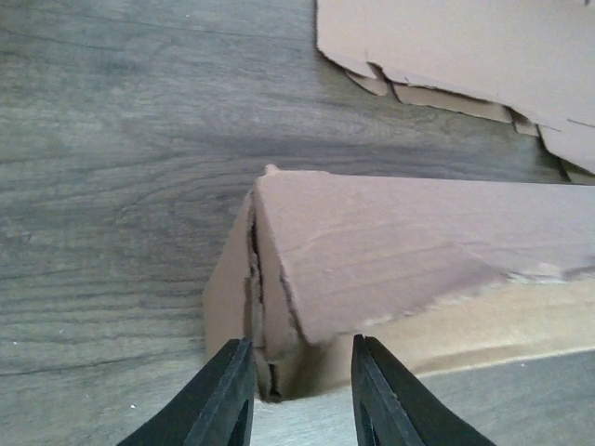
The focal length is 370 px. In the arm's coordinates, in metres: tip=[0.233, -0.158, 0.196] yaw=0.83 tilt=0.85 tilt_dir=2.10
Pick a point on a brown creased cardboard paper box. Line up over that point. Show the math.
Brown creased cardboard paper box: at (373, 246)
Where the gripper would land: (303, 358)
Offset right in the image ≈ 0.024 m
Offset up in the image ≈ 0.034 m
Image right, in the arm's axes = (cos(yaw), sin(yaw)) = (cos(0.83), sin(0.83)) = (0.675, 0.738)
Image up, in the arm's axes = (-sin(yaw), cos(yaw)) = (-0.738, 0.675)
Move = offset right * image right + offset up * image up = 0.024 * (0.675, 0.738) + 0.034 * (-0.738, 0.675) = (-0.009, 0.041) m
Target = tip + move = (0.233, -0.158) + (-0.009, 0.041) = (0.224, -0.117) m
Length of the move = sqrt((-0.009)^2 + 0.041^2) = 0.042 m
Already lined up (within 0.02 m)? 0.042 >= 0.02, so no
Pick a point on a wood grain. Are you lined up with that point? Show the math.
Wood grain: at (145, 111)
Where the gripper would land: (303, 358)
Offset right in the image ≈ -0.078 m
Offset up in the image ≈ 0.198 m
Image right, in the arm's axes = (cos(yaw), sin(yaw)) = (cos(0.83), sin(0.83)) = (0.675, 0.738)
Image up, in the arm's axes = (-sin(yaw), cos(yaw)) = (-0.738, 0.675)
Move = offset right * image right + offset up * image up = -0.078 * (0.675, 0.738) + 0.198 * (-0.738, 0.675) = (-0.199, 0.076) m
Target = tip + move = (0.233, -0.158) + (-0.199, 0.076) = (0.034, -0.082) m
Length of the move = sqrt((-0.199)^2 + 0.076^2) = 0.213 m
Lined up (within 0.02 m)? 0.213 >= 0.02, so no
